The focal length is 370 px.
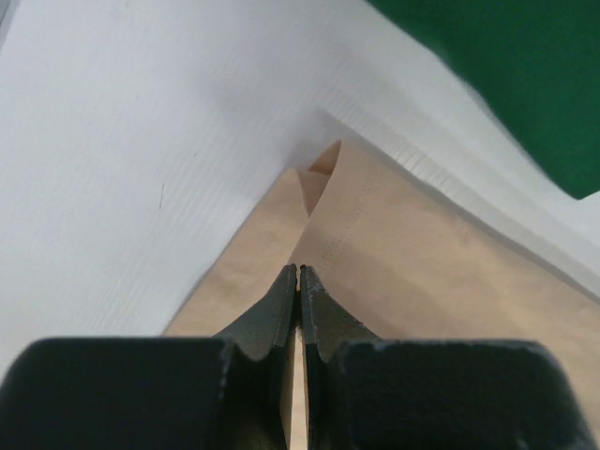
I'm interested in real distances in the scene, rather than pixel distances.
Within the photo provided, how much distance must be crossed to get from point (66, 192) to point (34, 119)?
0.160 ft

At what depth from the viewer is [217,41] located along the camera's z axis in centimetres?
20.0

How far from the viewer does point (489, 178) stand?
216 millimetres

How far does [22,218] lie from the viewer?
248 mm

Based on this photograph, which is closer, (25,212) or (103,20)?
(103,20)

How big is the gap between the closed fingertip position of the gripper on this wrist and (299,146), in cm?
9.8

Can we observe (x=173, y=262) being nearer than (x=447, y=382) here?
No

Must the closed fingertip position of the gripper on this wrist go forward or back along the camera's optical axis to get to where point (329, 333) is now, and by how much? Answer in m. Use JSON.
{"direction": "back", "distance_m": 0.072}

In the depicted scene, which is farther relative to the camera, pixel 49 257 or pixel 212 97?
pixel 49 257

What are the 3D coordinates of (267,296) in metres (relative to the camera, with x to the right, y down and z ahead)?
(-0.009, 0.017, 0.105)

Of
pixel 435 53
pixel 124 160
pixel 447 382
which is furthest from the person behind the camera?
pixel 124 160

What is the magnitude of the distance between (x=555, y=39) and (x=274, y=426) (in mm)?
209

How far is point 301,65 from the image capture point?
20.0 cm

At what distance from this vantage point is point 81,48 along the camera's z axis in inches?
8.10

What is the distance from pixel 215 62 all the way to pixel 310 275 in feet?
0.485

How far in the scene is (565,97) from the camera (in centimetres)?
17.7

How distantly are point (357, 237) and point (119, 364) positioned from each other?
193 millimetres

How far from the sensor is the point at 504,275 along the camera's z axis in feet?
0.736

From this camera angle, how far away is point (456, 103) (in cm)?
20.3

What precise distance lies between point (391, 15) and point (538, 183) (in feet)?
0.440

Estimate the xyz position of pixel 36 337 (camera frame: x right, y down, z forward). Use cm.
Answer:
(-21.1, 7.9, 28.1)

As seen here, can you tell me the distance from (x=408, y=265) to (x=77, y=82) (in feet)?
0.760

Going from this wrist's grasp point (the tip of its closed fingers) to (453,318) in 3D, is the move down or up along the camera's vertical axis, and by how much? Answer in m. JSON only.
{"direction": "down", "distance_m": 0.035}

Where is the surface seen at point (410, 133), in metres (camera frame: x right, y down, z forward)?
(0.065, -0.062, 0.209)

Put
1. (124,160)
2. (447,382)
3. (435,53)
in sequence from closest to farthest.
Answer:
(447,382)
(435,53)
(124,160)

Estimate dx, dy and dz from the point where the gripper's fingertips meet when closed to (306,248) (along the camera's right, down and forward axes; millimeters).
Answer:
(5, -11, 67)

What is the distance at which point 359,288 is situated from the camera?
22.5 cm
